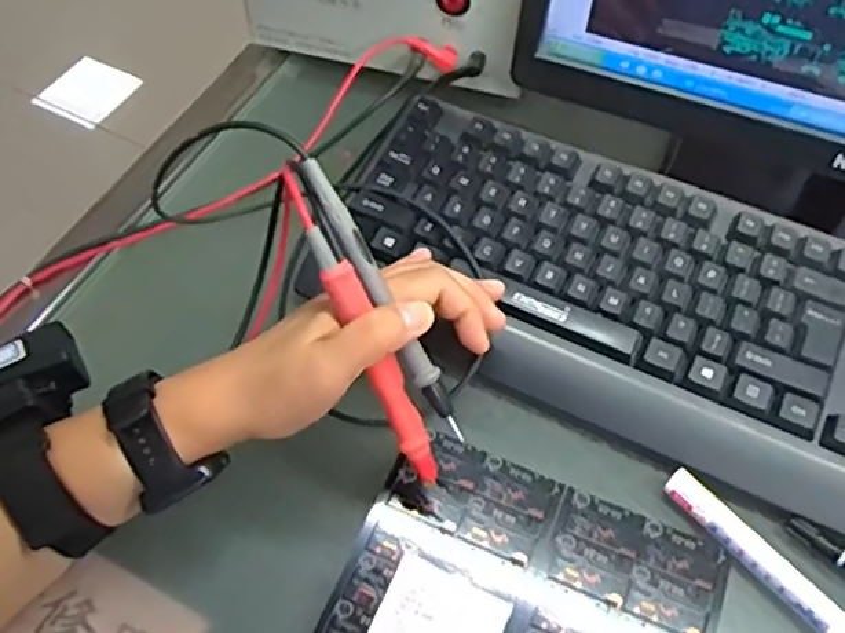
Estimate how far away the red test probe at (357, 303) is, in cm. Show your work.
Opposite edges: (286, 165), (435, 479)
True size ≈ 15.4 cm
Apparent size = sqrt((435 - 286)^2 + (479 - 165)^2) = 348 px
Focal length ≈ 790 px
Depth = focal length * true size / apparent size = 790 * 15.4 / 348 = 35.0 cm
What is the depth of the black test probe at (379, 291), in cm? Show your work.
Opposite edges: (300, 158), (463, 441)
True size ≈ 14.4 cm
Apparent size = sqrt((463 - 300)^2 + (441 - 158)^2) = 327 px
Depth = focal length * true size / apparent size = 790 * 14.4 / 327 = 34.8 cm
